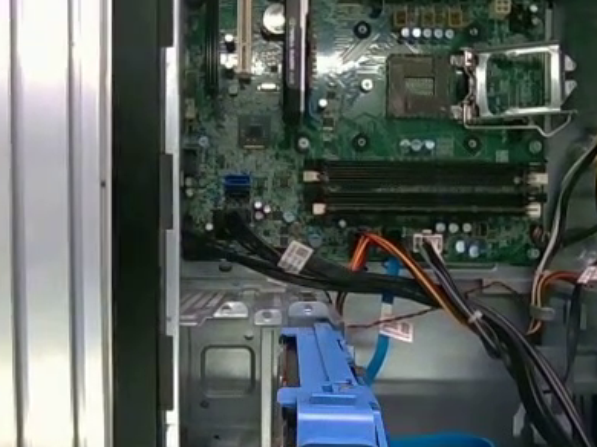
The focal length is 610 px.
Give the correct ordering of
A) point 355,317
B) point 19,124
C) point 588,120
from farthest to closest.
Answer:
point 19,124 → point 588,120 → point 355,317

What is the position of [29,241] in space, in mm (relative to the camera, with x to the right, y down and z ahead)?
(-187, 12, 419)

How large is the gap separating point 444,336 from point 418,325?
2.0 centimetres

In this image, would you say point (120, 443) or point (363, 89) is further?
point (363, 89)

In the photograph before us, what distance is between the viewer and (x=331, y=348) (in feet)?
0.67

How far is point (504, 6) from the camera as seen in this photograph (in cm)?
40.5

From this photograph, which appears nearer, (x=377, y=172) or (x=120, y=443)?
(x=120, y=443)

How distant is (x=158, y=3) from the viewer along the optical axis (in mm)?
251

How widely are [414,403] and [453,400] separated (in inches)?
1.12

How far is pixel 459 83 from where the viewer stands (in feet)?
1.35

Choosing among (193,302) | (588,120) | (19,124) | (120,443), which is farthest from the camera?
(19,124)

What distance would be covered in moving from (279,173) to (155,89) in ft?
0.54

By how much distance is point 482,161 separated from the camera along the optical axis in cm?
41.1

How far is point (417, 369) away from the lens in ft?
1.40

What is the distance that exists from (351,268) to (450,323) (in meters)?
0.12

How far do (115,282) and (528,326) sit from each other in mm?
297

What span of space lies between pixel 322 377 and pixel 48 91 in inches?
13.25

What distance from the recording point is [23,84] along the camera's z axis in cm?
42.1

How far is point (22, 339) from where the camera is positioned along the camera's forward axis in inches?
16.44

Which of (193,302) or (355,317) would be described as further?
(355,317)

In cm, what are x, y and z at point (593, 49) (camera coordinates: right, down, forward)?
(17.7, -10.4, 37.0)

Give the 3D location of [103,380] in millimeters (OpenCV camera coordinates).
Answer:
(-136, 110, 417)

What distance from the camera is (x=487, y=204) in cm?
40.5
